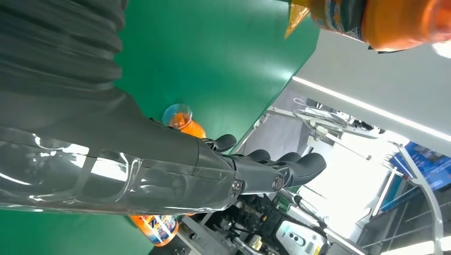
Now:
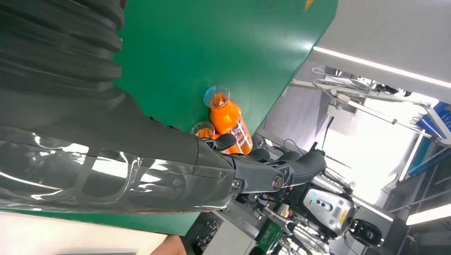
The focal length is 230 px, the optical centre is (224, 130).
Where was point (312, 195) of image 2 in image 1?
[286, 227]
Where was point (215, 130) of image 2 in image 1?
hidden
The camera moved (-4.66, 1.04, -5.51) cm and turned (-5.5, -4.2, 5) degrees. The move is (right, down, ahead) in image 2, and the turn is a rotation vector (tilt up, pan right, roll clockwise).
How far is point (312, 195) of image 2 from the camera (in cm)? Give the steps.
Match in image 1: (286, 227)
Lens distortion: small
Corrected for the turn = (286, 227) rotated by (5.5, 4.2, -5) degrees = (309, 198)
Shift in x = 309 − 312 = -3 px, too small to triangulate
Depth by eye ≈ 174.9 cm
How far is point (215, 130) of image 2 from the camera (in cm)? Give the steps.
Match in image 1: hidden, so can't triangulate
Depth by eye ≈ 58.5 cm
